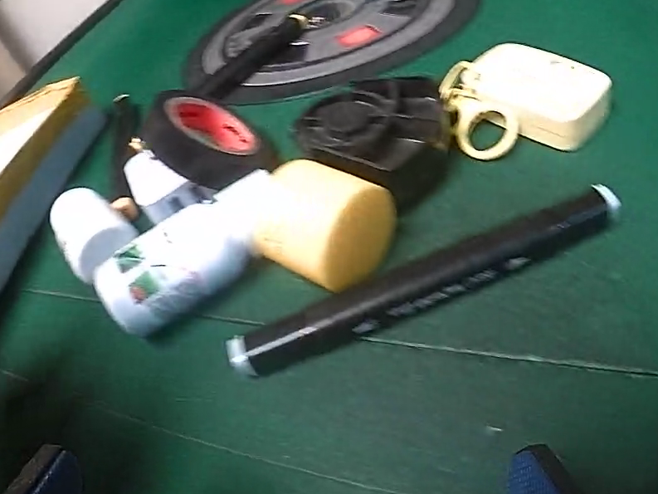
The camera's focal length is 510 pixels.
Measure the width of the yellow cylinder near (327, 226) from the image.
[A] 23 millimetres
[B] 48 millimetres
B
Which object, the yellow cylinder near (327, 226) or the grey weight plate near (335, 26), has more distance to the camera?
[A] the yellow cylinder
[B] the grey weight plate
B
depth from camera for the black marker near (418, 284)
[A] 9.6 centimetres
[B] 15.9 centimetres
B
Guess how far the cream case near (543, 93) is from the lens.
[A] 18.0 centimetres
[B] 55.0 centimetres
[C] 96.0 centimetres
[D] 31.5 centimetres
A
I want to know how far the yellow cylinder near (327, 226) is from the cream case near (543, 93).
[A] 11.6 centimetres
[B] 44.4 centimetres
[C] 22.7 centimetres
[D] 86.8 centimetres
A
